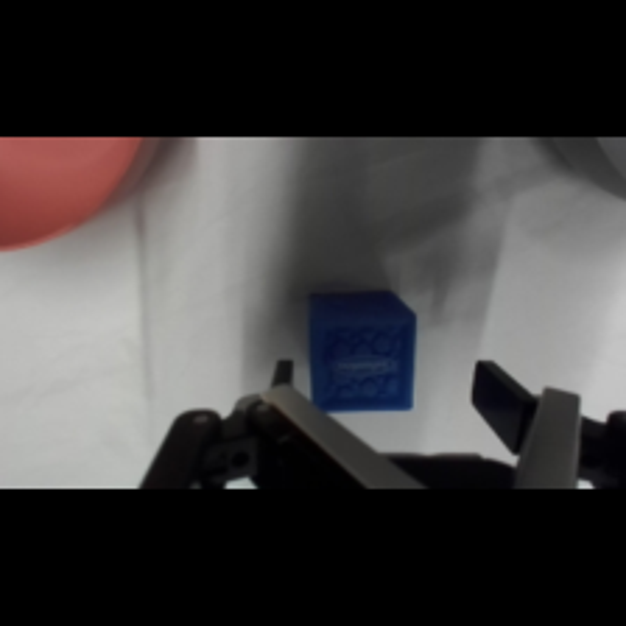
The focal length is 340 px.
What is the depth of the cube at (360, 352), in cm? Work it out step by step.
Actual size ≈ 5.5 cm
Endpoints: (311, 352), (415, 352)
Size in pixels = 415 − 311 = 104 px
Depth = focal length × actual size ÷ size in pixels = 340 × 5.5 ÷ 104 = 18.0 cm
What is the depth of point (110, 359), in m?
0.235
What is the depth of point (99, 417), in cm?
24.8
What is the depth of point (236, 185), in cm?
20.3
